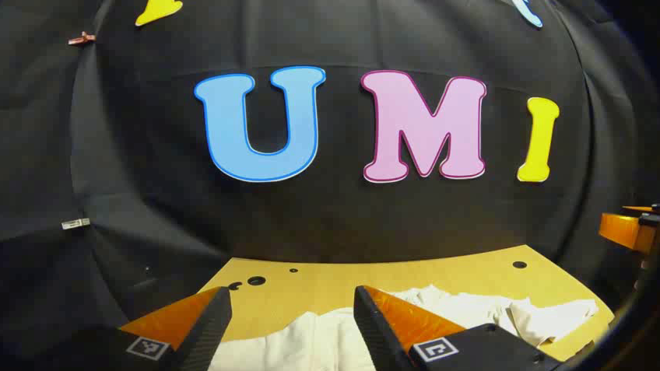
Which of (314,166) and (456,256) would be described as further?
(456,256)

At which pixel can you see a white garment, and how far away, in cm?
(335, 353), 37.9 cm

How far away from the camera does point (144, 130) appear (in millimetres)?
566

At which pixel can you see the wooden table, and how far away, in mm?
[296,287], 646 mm

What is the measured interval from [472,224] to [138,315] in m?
1.18

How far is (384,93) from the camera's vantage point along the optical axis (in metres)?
0.56

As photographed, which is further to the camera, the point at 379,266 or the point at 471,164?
the point at 379,266

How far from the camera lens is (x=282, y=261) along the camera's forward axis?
0.78 metres

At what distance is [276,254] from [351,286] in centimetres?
26.1

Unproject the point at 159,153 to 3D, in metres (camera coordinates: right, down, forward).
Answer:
(-0.491, -0.105, 0.594)

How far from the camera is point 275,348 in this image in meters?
0.39

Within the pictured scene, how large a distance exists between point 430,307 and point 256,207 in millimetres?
553

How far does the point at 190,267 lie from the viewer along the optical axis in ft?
2.37

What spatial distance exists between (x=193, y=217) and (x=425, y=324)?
0.74 metres

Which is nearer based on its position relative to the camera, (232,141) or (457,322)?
(457,322)

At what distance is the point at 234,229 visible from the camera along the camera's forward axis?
702mm

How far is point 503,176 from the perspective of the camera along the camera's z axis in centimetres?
63.2

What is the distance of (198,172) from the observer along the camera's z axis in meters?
0.62

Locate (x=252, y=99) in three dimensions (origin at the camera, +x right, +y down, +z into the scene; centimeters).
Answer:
(-18.5, -24.0, 55.7)
